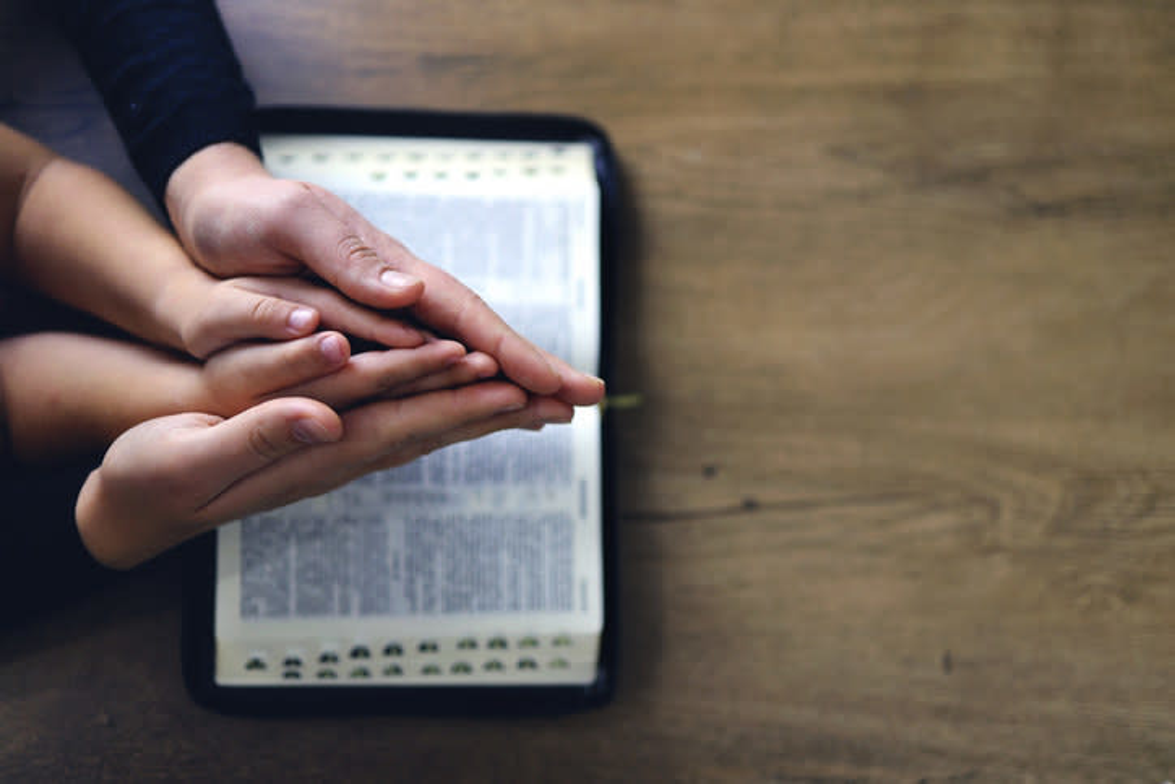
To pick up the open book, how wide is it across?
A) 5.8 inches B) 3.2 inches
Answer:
A
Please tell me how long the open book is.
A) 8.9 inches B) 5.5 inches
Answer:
A
